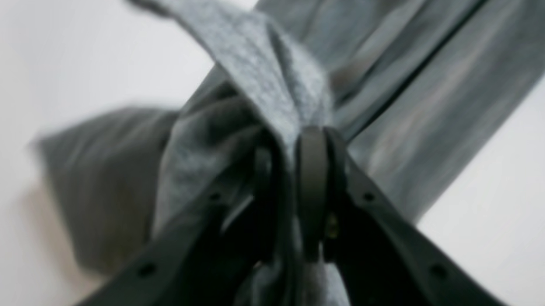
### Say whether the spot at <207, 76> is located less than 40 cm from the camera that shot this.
yes

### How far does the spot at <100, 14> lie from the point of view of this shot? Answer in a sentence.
I'd estimate 21.0 cm.

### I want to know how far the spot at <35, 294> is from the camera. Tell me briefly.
Estimated at 20.6 cm.

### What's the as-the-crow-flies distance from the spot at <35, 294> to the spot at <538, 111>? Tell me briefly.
Somewhere around 33.9 cm.

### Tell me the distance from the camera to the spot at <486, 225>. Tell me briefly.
About 19.0 cm from the camera.

